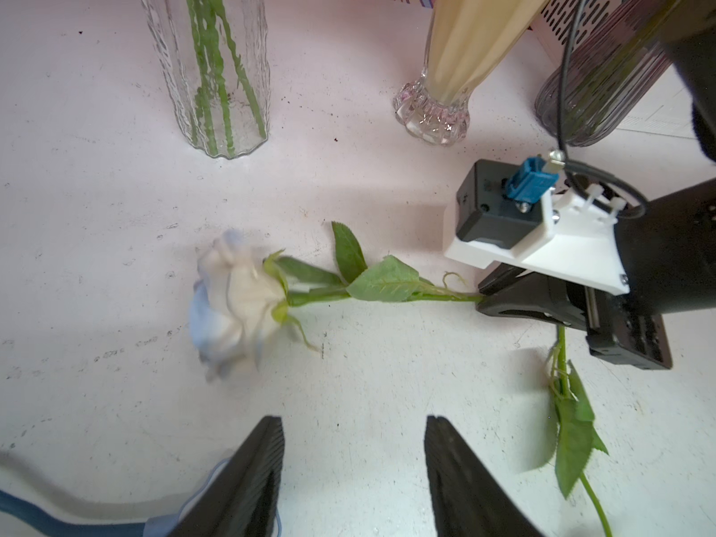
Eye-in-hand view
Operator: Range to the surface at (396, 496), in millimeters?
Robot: 187 millimeters
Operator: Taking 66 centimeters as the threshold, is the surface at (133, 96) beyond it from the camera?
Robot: Nope
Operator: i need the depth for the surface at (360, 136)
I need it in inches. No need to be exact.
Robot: 12 inches
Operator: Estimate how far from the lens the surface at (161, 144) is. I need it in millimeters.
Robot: 251 millimeters
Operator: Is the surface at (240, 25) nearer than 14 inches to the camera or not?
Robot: Yep
